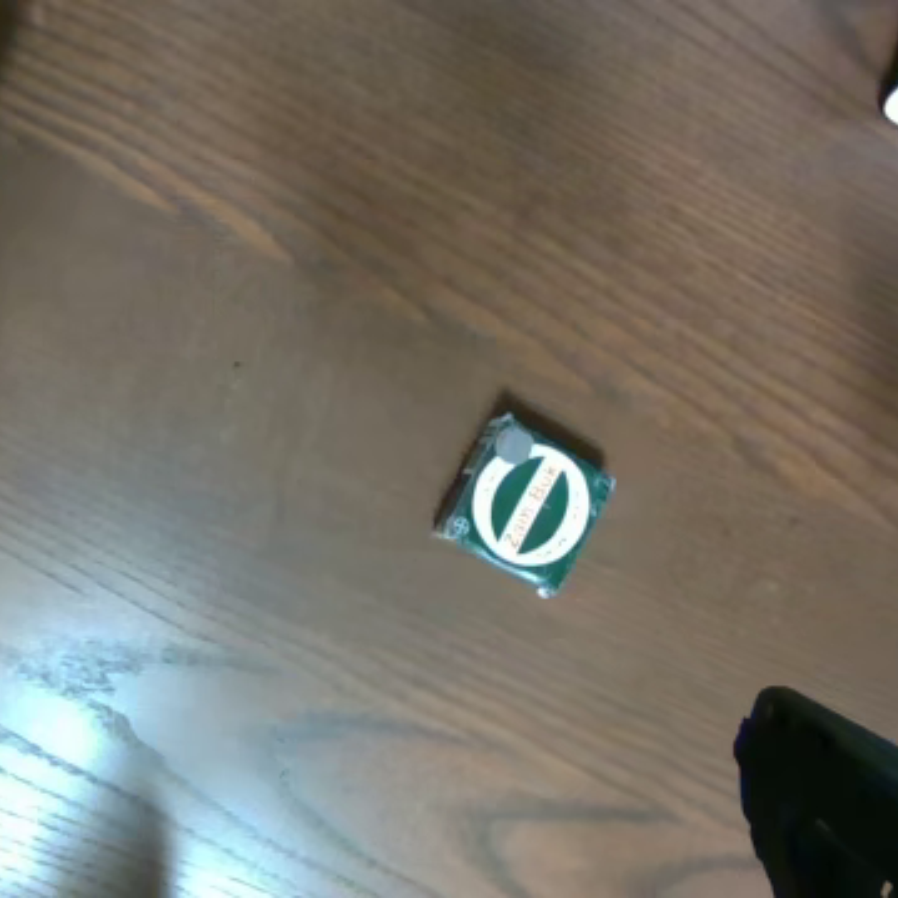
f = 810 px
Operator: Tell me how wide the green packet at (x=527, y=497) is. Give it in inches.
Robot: My estimate is 2.6 inches.
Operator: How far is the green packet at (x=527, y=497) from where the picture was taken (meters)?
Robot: The green packet at (x=527, y=497) sits about 0.377 meters away.
